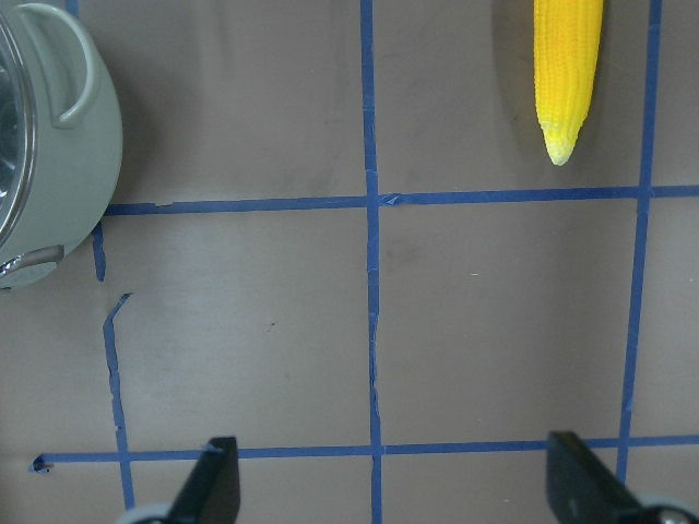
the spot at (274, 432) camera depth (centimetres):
49.2
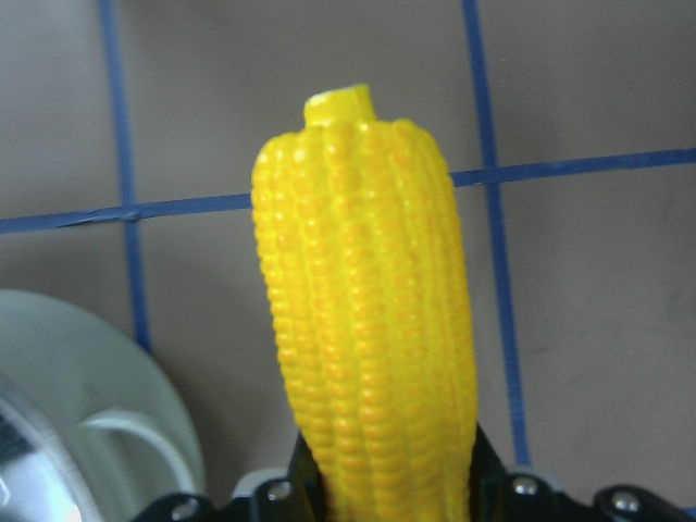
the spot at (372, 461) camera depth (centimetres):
11.6
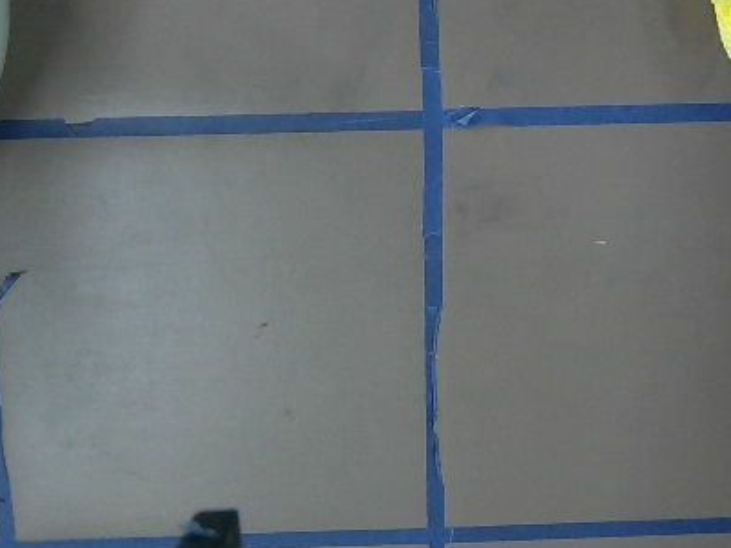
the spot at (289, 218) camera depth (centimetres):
45.5
